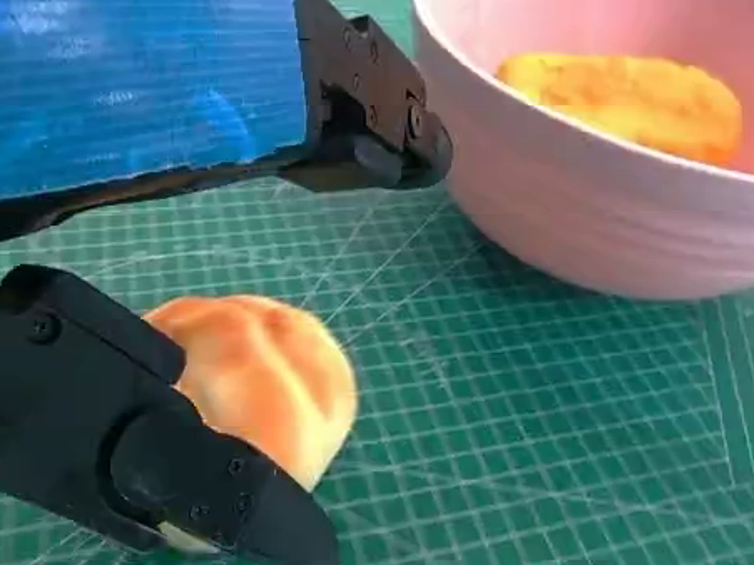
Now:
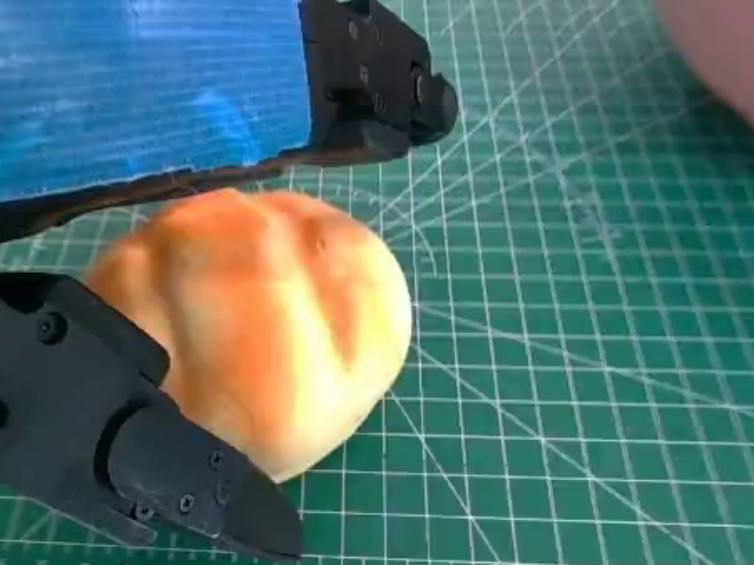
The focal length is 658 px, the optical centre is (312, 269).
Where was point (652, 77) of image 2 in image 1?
[444, 224]
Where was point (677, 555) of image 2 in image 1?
out of view
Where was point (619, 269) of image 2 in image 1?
[453, 395]
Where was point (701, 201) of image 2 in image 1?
[500, 326]
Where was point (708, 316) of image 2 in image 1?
[523, 422]
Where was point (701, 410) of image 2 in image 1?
[535, 502]
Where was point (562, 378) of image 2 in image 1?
[429, 497]
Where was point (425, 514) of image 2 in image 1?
out of view
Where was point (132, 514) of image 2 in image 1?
on the gripper
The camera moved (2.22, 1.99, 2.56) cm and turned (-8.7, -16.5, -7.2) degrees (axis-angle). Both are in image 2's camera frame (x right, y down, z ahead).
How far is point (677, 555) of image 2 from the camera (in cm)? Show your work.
Same point in image 1: out of view, so can't triangulate
Depth by eye ≈ 14.3 cm
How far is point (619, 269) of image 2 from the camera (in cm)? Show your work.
Same point in image 1: (453, 395)
Lens distortion: small
With the camera's turn undone = (453, 395) rotated by (8.7, 16.5, 7.2) degrees = (652, 332)
Disparity in y = 332 - 269 = 63 px
Pixels from centre = 332 - 269 = 63 px
Depth = (focal length * move down - pixels from centre * move ahead) / disparity = (658 * 1.99 - 63 * 2.56) / 63 = (1309.42 - 161.28) / 63 = 1148.14 / 63 = 18.2 cm
